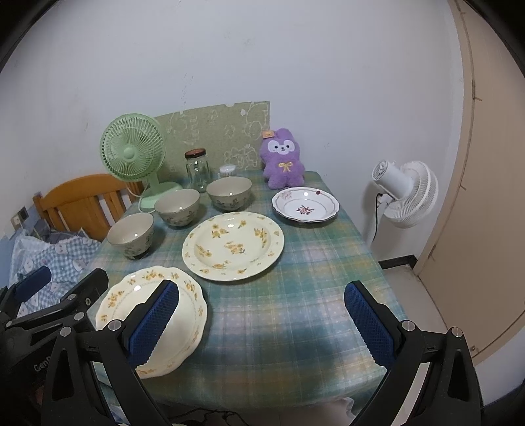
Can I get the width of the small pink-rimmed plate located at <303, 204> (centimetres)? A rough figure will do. 17
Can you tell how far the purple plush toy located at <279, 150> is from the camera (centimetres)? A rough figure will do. 62
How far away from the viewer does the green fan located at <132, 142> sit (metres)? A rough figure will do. 0.44
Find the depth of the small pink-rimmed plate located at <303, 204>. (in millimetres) 547
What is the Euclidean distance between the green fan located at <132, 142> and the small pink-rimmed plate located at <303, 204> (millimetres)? 510
